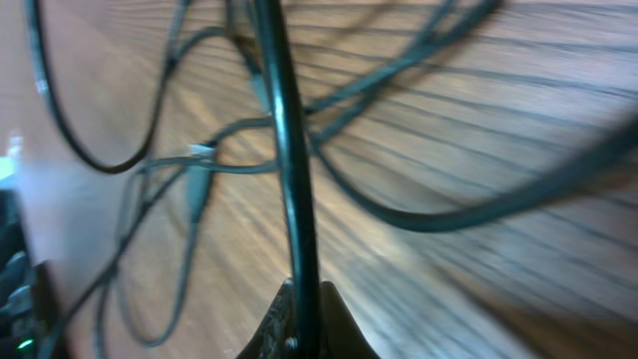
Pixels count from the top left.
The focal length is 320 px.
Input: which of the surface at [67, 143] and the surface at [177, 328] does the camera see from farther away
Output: The surface at [67, 143]
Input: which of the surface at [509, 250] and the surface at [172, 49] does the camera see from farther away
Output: The surface at [172, 49]
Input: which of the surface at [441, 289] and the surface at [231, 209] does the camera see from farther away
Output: The surface at [231, 209]
